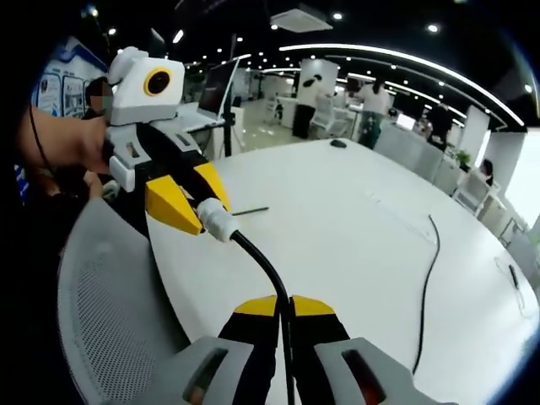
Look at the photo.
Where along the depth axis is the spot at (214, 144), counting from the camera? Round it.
185 cm
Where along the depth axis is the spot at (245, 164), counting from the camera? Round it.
62 cm
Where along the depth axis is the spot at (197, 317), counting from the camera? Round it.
22 cm
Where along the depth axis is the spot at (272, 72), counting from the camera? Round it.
476 cm
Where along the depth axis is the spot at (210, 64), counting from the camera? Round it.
392 cm
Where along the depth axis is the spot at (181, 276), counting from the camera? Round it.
27 cm
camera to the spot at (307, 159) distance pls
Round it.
71 cm
